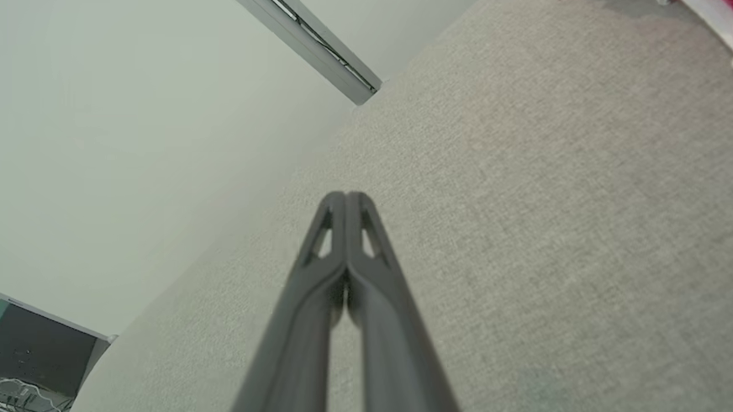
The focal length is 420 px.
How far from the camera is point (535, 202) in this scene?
0.649ft

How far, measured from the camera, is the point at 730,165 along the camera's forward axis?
5.90 inches

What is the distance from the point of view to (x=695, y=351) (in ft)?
0.435

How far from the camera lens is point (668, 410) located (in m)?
0.130

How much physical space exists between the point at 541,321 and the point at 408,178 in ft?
0.442

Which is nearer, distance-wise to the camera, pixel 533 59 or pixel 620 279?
pixel 620 279

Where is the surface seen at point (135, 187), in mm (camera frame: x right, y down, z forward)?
(-472, -39, 822)

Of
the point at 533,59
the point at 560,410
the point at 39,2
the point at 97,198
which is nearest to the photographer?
the point at 560,410

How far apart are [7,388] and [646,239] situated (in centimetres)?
222.6

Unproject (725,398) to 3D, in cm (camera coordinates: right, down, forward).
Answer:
(10.4, 5.6, 12.2)

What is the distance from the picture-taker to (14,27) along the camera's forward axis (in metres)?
0.603

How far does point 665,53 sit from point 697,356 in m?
0.139

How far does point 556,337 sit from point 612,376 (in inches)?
0.87

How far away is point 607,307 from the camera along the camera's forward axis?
0.156 m

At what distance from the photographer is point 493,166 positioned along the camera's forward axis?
22.9 cm

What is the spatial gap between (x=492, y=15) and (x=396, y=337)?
342 millimetres

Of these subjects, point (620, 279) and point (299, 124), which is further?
point (299, 124)

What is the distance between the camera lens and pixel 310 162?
0.436 m

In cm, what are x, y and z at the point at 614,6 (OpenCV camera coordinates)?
(14.3, -11.5, 23.3)

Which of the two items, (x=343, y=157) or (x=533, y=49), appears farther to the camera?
(x=343, y=157)

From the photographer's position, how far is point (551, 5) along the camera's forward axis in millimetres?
276

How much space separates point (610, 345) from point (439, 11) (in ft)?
2.030

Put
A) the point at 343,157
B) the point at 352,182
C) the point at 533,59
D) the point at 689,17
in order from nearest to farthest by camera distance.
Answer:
1. the point at 689,17
2. the point at 533,59
3. the point at 352,182
4. the point at 343,157
